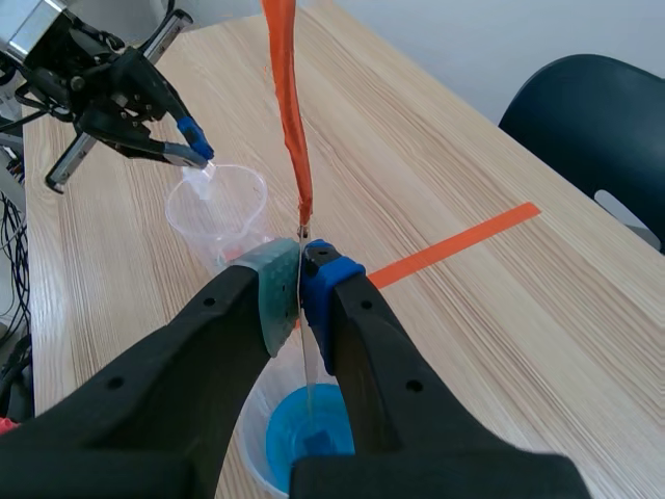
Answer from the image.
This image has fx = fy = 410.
- Between the spot at x=111, y=79 and the spot at x=260, y=267, which is nearer the lens?
= spot at x=260, y=267
- Now find how far the spot at x=635, y=240 is from the spot at x=111, y=79. Measure in cm. Leave out the unit.
= 51.3
- I want to know how far the spot at x=547, y=281 is from the camera. Measure in cm. Leave out the unit.
= 40.7
- The spot at x=446, y=369 and the spot at x=128, y=18: which is further from the camera?
= spot at x=128, y=18
